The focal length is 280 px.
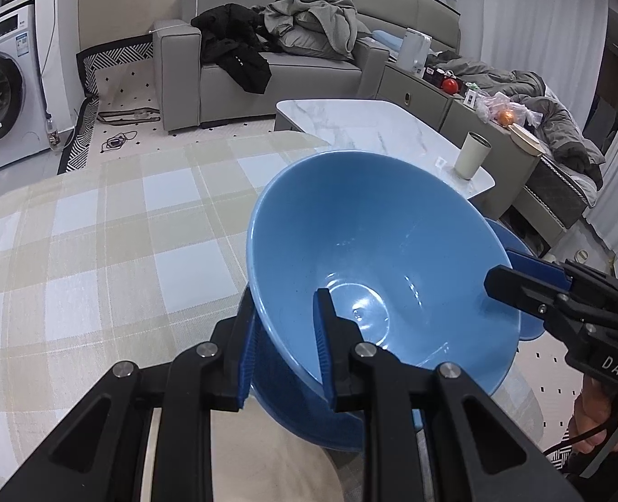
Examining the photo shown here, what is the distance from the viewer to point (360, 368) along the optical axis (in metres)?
0.073

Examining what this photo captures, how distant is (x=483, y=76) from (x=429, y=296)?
2709 mm

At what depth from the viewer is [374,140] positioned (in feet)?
3.431

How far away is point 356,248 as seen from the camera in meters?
0.214

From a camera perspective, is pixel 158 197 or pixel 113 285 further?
pixel 158 197

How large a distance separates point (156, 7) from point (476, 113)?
257.4 centimetres

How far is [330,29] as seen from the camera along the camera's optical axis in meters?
1.707

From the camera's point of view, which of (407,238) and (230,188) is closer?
(407,238)

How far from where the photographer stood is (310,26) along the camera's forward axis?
1.701 m

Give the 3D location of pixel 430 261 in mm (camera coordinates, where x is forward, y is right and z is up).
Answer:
(197, 93, -9)

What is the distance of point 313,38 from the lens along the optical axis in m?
1.771

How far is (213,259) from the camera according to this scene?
0.381 m

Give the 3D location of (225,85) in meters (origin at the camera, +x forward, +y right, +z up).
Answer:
(1.543, -0.546, 1.094)

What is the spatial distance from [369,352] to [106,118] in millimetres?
2538

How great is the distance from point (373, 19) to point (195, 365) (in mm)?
3344

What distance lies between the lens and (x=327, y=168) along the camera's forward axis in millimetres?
181

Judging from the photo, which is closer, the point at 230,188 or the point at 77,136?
the point at 230,188

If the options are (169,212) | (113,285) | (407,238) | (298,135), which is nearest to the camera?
(407,238)

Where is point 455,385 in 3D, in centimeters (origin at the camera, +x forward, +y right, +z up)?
(6.0, 4.0, -3.7)

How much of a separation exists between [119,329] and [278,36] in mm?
2304

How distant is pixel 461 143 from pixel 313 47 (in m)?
1.402

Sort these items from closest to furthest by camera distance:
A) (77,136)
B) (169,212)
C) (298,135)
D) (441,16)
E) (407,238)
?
1. (407,238)
2. (169,212)
3. (298,135)
4. (77,136)
5. (441,16)

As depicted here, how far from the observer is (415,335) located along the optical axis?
18.5cm
